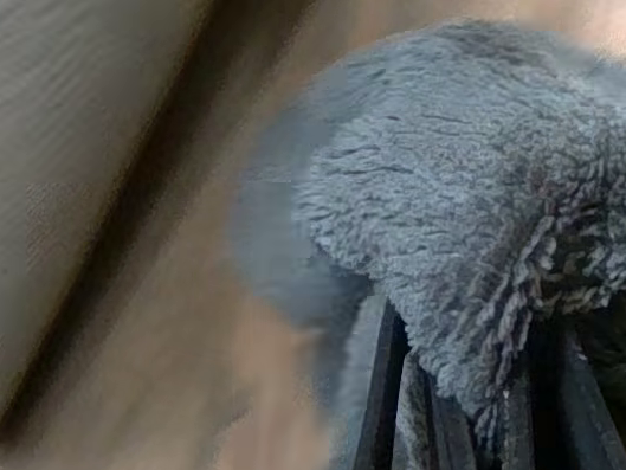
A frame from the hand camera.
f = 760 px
Compute the depth of pixel (x=294, y=53) in camera coordinates. [cm] Answer: 23.6 cm.
How far back from the lens is pixel (x=271, y=326)? [cm] Answer: 24.6 cm.
Determine whether pixel (x=107, y=386) is located at a distance greater than 20 cm from the camera. (yes/no) Answer: Yes.
how far away is pixel (x=90, y=134) from the camera in this shot
[cm] Answer: 20.8 cm.
Does pixel (x=4, y=194) appear deeper in the image than pixel (x=156, y=271)? (yes/no) Answer: No.
